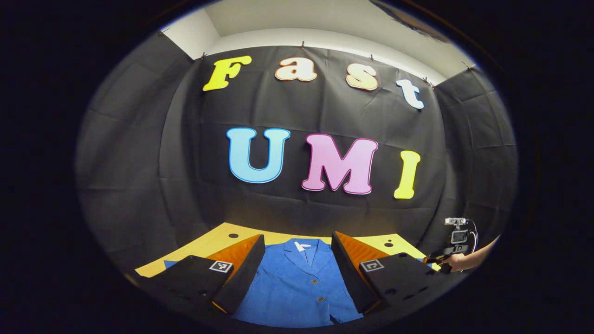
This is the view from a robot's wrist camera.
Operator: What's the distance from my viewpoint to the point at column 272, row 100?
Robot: The point at column 272, row 100 is at a depth of 637 mm.
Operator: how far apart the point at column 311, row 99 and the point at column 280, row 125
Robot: The direct distance between the point at column 311, row 99 and the point at column 280, row 125 works out to 208 mm.
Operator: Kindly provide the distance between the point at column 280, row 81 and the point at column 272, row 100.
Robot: Taking depth into account, the point at column 280, row 81 and the point at column 272, row 100 are 129 mm apart.
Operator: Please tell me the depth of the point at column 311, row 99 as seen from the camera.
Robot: Relative to the camera, the point at column 311, row 99 sits at a depth of 620 mm.
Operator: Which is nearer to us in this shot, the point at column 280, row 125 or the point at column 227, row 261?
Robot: From the camera's viewpoint, the closer of the point at column 280, row 125 and the point at column 227, row 261 is the point at column 227, row 261.
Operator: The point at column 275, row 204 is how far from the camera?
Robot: The camera depth at the point at column 275, row 204 is 736 mm.
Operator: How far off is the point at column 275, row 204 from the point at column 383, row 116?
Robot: The Euclidean distance from the point at column 383, row 116 to the point at column 275, row 204 measures 736 mm.
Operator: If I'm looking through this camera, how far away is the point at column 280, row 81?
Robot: The estimated depth of the point at column 280, row 81 from the camera is 613 mm.
